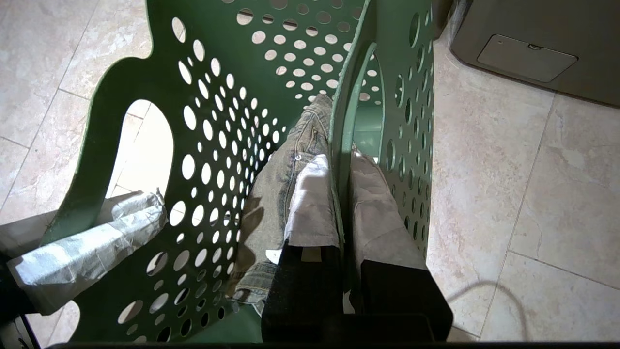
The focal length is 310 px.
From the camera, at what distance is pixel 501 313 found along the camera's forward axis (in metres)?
0.67

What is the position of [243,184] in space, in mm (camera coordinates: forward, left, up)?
(284, 62, -8)

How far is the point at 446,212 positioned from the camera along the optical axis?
2.363 feet

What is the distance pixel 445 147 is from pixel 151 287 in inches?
27.92

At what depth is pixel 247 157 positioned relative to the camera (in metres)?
0.28

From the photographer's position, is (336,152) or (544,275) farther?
(544,275)

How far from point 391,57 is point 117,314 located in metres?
0.19

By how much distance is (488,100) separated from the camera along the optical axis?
74.3 centimetres

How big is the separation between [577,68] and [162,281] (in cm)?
79.5

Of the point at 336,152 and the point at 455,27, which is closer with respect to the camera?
the point at 336,152

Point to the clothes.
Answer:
(276,194)

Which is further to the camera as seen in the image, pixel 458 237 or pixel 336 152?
pixel 458 237

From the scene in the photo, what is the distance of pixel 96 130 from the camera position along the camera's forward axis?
0.14 metres

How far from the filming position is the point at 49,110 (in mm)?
945

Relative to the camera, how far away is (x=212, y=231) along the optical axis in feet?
0.77

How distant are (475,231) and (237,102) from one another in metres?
0.65

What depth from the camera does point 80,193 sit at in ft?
0.45

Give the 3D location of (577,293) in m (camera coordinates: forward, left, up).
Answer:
(0.656, -0.567, -0.252)
